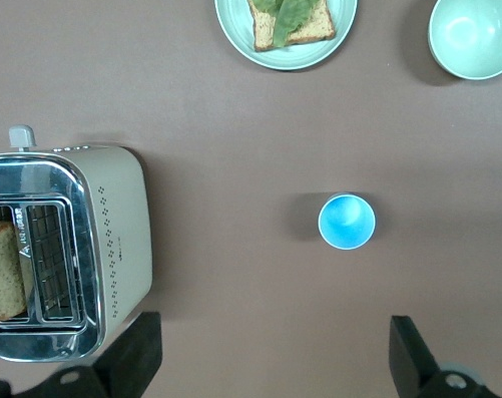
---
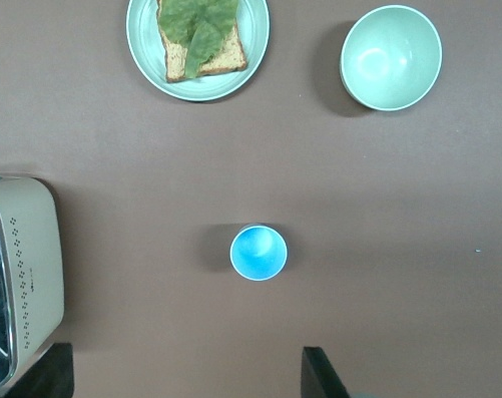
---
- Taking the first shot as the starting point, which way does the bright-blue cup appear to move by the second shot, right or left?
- Left
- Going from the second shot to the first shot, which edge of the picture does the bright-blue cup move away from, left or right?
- Left
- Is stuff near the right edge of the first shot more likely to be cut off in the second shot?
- No
